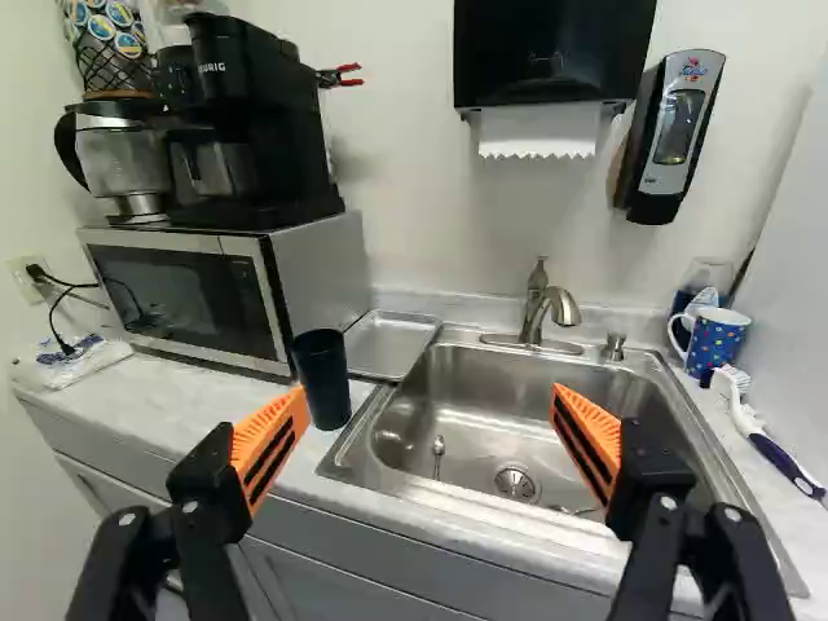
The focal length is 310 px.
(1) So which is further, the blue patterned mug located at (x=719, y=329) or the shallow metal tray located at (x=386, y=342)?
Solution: shallow metal tray
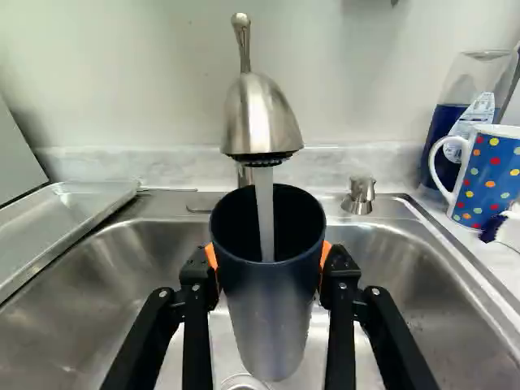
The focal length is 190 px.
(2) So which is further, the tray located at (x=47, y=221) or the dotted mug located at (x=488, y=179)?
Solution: tray
